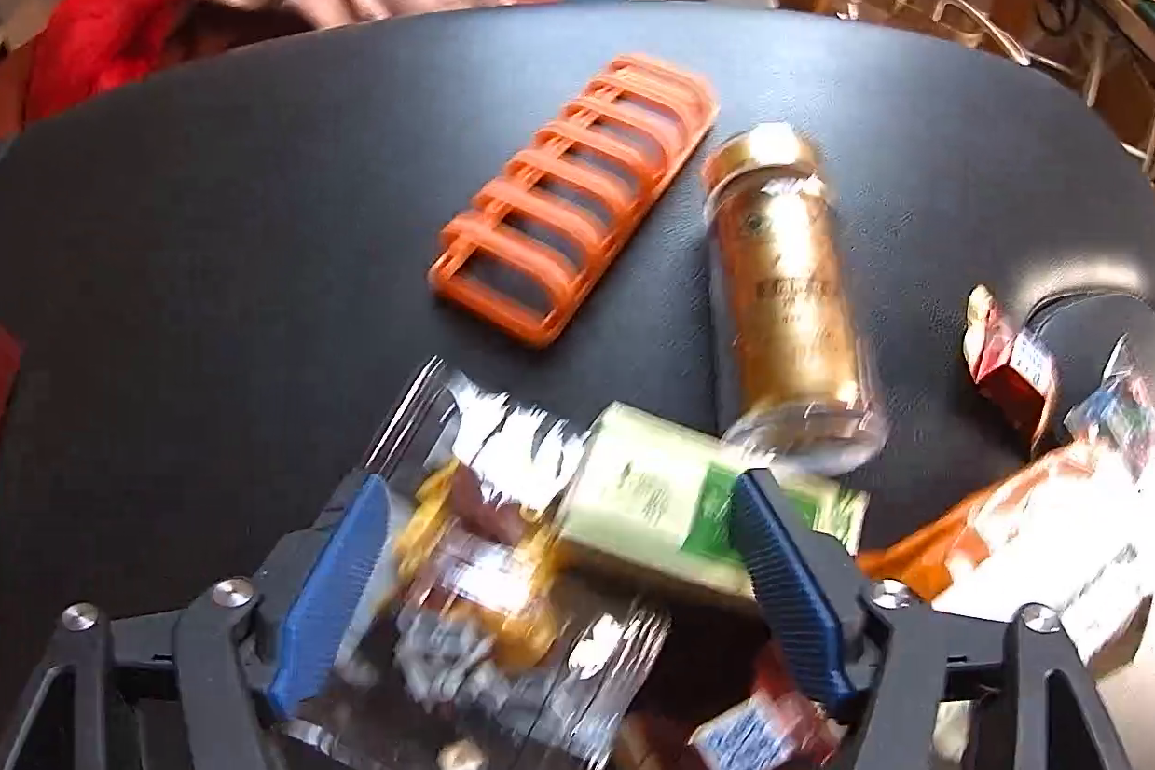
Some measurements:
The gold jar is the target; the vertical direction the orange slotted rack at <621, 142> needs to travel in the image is down.
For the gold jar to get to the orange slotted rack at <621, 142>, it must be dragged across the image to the left.
